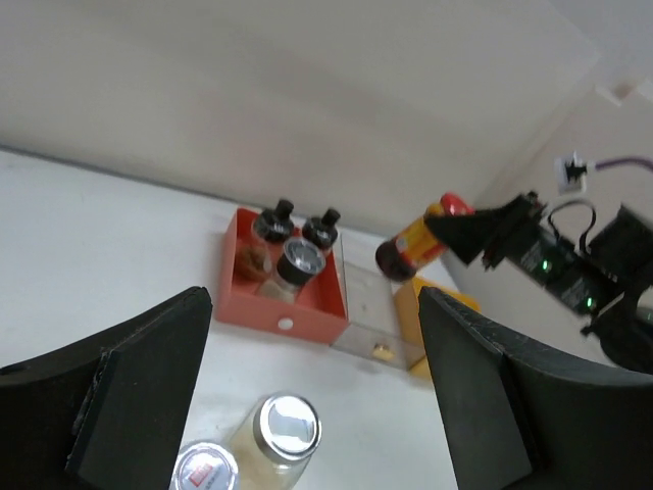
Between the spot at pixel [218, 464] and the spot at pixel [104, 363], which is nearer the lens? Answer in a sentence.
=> Between the spot at pixel [104, 363] and the spot at pixel [218, 464], the one that comes first in depth is the spot at pixel [104, 363].
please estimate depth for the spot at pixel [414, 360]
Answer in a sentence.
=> From the viewpoint of this photo, the spot at pixel [414, 360] is 26.1 inches away.
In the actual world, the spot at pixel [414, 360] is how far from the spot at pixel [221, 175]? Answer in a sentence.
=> The distance from the spot at pixel [414, 360] to the spot at pixel [221, 175] is 18.7 inches.
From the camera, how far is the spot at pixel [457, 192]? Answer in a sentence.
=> The spot at pixel [457, 192] lies at roughly 38.5 inches from the camera.
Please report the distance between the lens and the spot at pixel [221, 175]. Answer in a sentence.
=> The spot at pixel [221, 175] has a depth from the camera of 28.9 inches.
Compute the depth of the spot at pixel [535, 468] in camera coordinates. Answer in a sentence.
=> Measured from the camera, the spot at pixel [535, 468] is 2.8 inches away.
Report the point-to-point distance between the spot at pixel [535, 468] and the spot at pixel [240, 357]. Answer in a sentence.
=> The 3D distance between the spot at pixel [535, 468] and the spot at pixel [240, 357] comes to 19.4 inches.
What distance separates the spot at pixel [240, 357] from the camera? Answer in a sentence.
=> Along the camera's viewing axis, the spot at pixel [240, 357] is 20.8 inches out.
